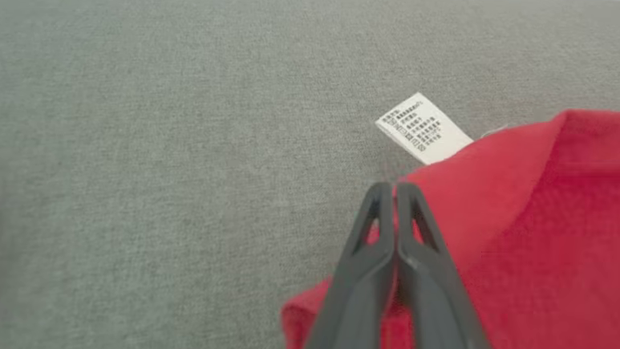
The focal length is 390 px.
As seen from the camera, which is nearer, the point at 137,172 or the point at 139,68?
the point at 137,172

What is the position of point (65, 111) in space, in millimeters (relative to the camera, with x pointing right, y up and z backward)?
(-111, 29, -197)

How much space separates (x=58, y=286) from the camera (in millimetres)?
143

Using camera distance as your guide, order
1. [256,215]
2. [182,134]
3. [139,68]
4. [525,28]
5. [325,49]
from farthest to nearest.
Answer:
1. [525,28]
2. [325,49]
3. [139,68]
4. [182,134]
5. [256,215]

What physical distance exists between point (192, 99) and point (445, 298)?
168 mm

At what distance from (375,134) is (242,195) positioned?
0.071m

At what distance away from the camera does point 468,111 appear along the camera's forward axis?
206mm

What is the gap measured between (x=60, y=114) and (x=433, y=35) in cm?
22.0

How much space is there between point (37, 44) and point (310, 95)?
153 mm

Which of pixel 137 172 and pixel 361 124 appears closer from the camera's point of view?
pixel 137 172

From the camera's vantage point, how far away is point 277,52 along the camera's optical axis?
0.764ft

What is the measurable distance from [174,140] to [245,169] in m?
0.036

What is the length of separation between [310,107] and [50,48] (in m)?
0.147

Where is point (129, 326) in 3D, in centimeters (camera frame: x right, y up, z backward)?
(-5.8, -5.0, -13.5)

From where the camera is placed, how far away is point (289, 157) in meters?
0.179

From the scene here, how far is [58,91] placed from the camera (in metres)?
0.206

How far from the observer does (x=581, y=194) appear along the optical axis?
163 millimetres

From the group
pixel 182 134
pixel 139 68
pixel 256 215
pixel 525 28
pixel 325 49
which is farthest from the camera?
pixel 525 28

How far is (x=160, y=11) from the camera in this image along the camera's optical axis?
0.262 meters

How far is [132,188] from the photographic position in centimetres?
16.8

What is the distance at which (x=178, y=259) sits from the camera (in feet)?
0.488

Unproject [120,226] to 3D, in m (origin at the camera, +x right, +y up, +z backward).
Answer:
(-0.070, -0.020, -0.157)

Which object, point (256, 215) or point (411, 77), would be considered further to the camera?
point (411, 77)
